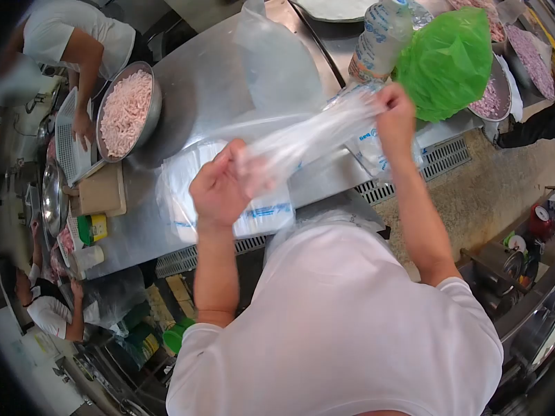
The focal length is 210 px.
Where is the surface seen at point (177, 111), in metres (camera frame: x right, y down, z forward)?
(-0.335, -0.313, 0.597)

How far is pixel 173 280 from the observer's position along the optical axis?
1.631 metres

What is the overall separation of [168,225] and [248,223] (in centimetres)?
23.6

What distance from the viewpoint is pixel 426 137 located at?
433 millimetres

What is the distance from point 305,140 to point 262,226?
0.352 meters

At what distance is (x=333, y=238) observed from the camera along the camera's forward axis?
1.196 feet

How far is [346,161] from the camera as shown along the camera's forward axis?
1.662 ft

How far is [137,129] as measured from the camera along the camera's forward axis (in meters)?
0.505

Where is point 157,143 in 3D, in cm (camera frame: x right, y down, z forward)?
(-43.0, -22.3, 64.7)

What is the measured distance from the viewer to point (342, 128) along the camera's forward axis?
265mm

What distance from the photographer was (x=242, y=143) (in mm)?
247

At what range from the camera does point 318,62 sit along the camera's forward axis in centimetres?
48.3

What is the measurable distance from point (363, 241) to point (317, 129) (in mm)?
213

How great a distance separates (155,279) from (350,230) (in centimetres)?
213.0

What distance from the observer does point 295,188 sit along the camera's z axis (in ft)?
1.770

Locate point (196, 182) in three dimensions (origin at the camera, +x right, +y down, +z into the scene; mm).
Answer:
(-101, -31, 251)

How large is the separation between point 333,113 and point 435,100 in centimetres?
21.8

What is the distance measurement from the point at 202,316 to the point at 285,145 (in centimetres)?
34.3
